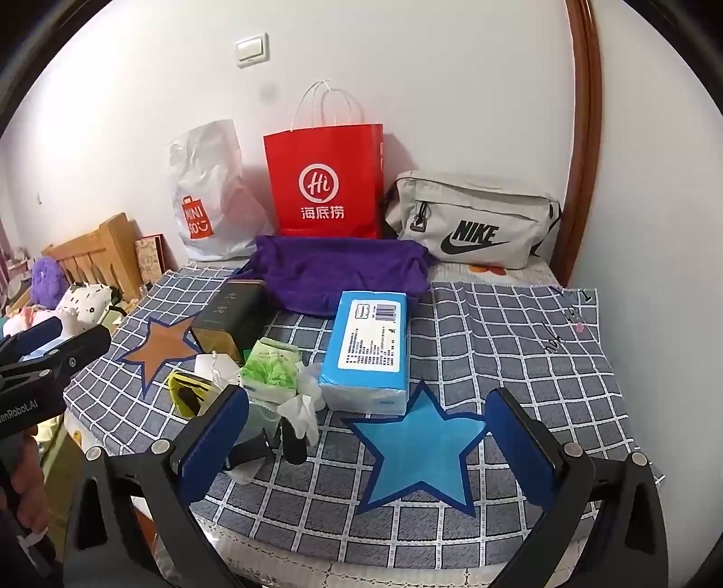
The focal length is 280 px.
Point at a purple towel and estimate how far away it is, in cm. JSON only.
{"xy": [305, 272], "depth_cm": 53.3}
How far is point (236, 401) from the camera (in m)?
0.094
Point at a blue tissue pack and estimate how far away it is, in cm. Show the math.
Pixel: (365, 370)
Endpoints: (326, 351), (407, 353)
Size in pixels = sqrt((407 - 326)^2 + (353 - 351)^2) = 81 px
True size: about 8.8 cm
Depth = focal length * true size / size in pixels = 280 * 8.8 / 81 = 30.4 cm
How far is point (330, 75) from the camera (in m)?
0.462
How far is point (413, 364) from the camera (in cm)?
35.4
